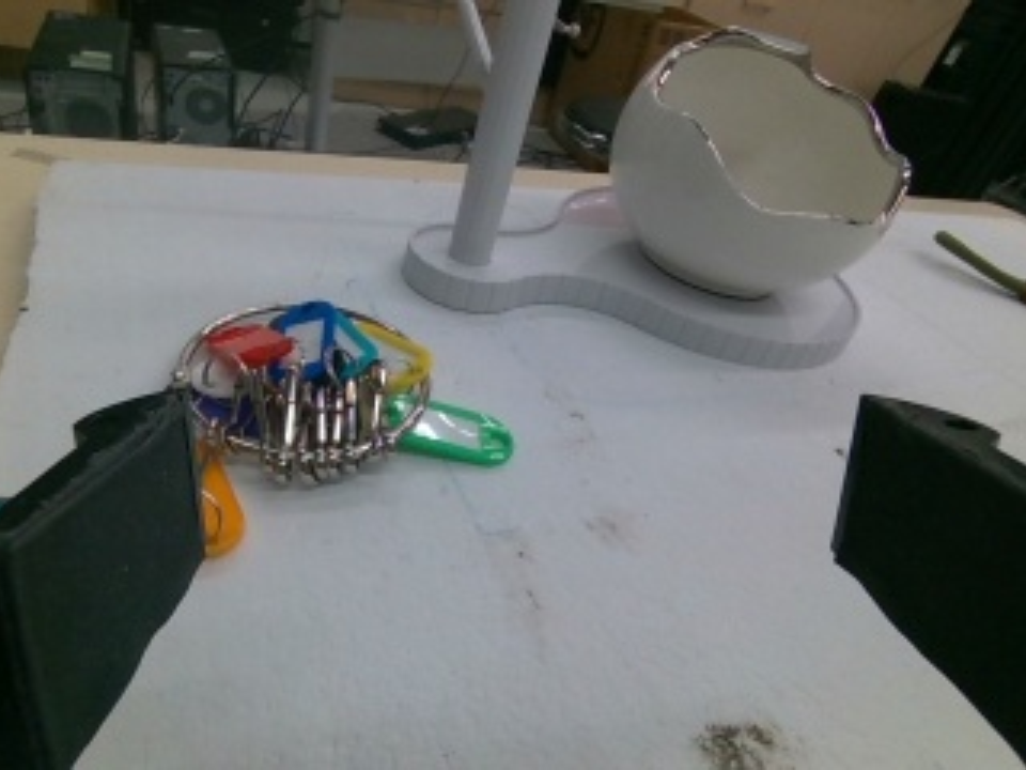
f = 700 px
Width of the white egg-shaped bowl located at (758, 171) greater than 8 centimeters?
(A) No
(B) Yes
B
